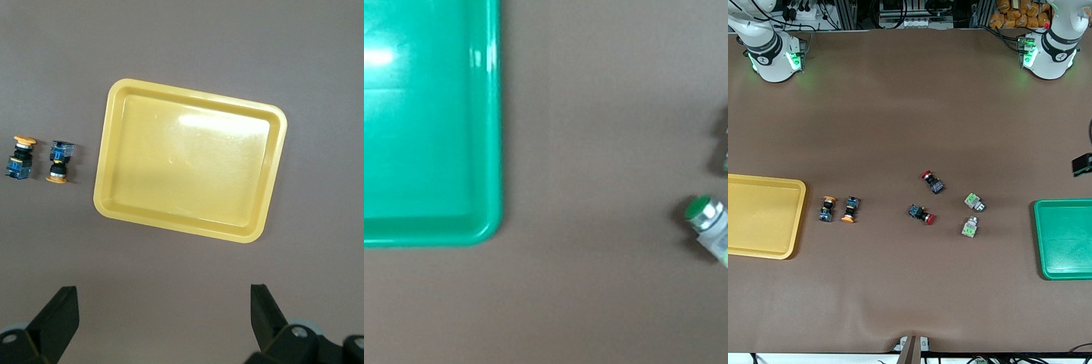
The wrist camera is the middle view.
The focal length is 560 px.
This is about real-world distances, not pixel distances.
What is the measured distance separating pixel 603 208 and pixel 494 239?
0.097 metres

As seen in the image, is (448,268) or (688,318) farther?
(688,318)

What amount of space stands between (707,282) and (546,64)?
0.788ft

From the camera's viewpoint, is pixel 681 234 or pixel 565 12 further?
pixel 681 234

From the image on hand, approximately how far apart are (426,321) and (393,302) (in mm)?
35

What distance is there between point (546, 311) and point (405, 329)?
0.130 metres

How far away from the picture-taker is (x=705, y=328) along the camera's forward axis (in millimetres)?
523

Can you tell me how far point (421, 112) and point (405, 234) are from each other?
102mm

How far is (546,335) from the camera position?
506 mm

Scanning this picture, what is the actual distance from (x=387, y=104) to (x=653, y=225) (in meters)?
0.249

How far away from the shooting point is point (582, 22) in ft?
1.516

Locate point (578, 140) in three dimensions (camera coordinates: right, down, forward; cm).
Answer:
(2.6, -3.3, 47.9)

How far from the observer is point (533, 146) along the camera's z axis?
0.475 m

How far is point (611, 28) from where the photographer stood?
0.466 metres

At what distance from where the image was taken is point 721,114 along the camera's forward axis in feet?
1.605

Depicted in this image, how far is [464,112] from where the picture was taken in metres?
0.461

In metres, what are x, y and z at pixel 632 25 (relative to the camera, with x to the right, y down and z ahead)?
(0.067, -0.123, 0.467)

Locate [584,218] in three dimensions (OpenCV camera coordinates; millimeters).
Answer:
(32, 33, 491)

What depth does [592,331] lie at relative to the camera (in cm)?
51.0

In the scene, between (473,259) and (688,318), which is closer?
(473,259)

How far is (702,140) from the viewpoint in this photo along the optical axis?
49.2 centimetres
